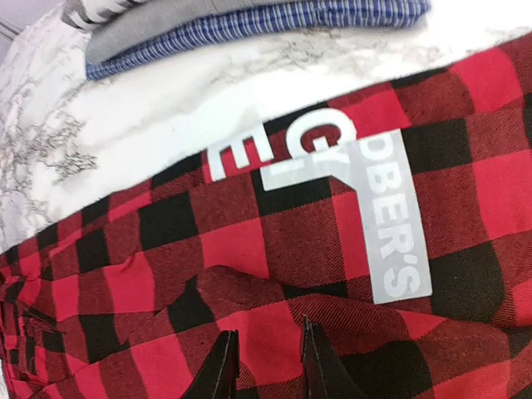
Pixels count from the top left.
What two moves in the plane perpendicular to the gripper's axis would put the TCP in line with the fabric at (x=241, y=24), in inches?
Left 0.5 inches / up 4.6 inches.
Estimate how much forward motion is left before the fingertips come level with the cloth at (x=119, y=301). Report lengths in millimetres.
53 millimetres.
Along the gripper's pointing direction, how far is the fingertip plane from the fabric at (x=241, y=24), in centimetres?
13.6 centimetres.
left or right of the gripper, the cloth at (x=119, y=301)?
Left.
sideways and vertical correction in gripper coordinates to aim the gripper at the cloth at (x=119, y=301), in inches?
Left 3.5 inches / down 1.6 inches.
